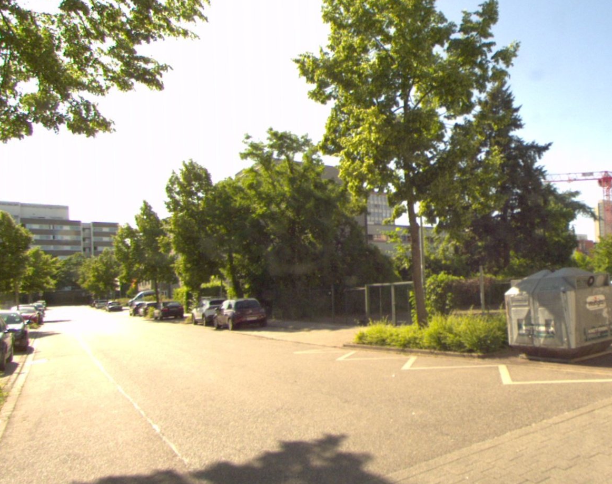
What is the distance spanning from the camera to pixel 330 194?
31971 millimetres

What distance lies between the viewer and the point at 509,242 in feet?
128

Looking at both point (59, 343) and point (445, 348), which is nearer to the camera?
point (445, 348)

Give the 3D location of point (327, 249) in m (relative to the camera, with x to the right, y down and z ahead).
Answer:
(1.61, 0.45, 31.79)

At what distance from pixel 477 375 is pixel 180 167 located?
94.1 feet

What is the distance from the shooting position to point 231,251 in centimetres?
3269

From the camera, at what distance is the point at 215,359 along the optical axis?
1396cm

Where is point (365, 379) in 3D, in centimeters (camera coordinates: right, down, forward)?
(109, 246, 854)

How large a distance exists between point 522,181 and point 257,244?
79.2 feet

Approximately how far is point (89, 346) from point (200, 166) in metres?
16.5

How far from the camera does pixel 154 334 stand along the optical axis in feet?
85.1

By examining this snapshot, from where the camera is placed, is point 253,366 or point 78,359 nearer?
point 253,366

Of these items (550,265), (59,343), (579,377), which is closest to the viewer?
(579,377)

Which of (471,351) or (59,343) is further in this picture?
(59,343)

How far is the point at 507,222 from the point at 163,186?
28816 mm

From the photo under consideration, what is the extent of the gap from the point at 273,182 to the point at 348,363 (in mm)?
21418

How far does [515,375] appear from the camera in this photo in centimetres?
735

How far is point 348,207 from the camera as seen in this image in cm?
3311

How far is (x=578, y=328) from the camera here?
6960 millimetres

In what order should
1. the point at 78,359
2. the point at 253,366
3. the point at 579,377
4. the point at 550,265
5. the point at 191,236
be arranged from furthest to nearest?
the point at 550,265, the point at 191,236, the point at 78,359, the point at 253,366, the point at 579,377

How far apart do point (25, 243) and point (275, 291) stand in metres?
18.4

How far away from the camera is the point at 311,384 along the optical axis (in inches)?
338

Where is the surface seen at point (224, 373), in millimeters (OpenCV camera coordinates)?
(-1601, 2806, 10953)
